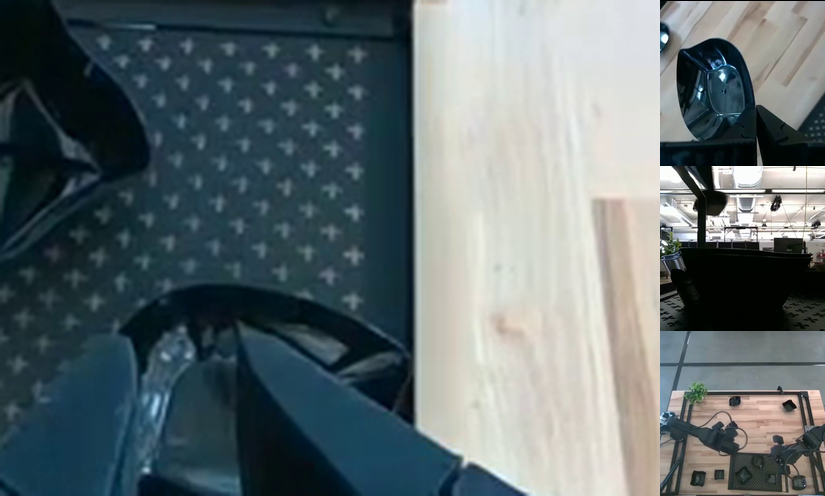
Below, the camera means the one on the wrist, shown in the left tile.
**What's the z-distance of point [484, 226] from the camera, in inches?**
approx. 14.7 inches

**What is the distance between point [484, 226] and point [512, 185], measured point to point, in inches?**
approx. 0.7 inches

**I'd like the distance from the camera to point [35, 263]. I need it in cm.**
approx. 34.7 centimeters

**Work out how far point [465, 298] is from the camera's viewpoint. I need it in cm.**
approx. 36.2 centimeters

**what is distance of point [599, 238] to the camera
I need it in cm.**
approx. 37.5 centimeters

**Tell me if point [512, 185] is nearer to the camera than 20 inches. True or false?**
true

